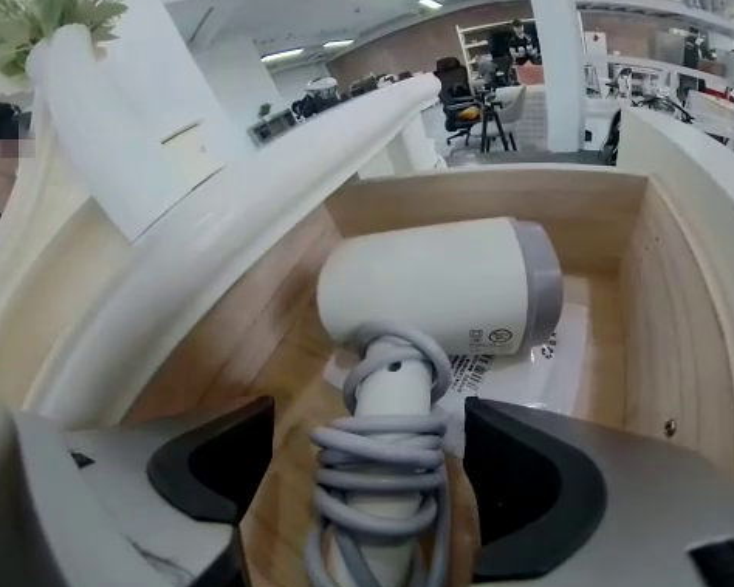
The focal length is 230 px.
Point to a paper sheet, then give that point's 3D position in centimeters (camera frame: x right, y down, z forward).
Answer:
[573, 346], at (11.9, 3.1, 10.7)

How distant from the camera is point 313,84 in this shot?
2.277 m

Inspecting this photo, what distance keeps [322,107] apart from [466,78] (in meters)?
1.871

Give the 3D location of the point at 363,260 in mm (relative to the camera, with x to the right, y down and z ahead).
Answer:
(-2, -13, 95)

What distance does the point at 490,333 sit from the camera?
104 mm

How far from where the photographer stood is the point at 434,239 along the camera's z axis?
109mm

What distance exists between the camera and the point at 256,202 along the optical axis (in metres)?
0.078

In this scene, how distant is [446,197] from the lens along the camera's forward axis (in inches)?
5.89

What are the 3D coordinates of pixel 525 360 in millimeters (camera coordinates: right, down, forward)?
(89, 38, 114)

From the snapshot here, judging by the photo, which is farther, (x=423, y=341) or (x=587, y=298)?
(x=587, y=298)

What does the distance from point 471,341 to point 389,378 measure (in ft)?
0.179

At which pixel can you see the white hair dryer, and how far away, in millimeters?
(431, 293), 101 millimeters

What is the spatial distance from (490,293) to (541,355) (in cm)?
6.6

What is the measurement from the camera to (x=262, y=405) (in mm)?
74

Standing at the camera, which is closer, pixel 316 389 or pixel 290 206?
pixel 290 206

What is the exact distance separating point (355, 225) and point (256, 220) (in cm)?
13.8

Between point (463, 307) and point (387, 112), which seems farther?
point (387, 112)

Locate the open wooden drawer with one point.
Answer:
(679, 305)

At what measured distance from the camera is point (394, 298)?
0.101 metres

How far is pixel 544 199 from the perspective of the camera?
11.5cm
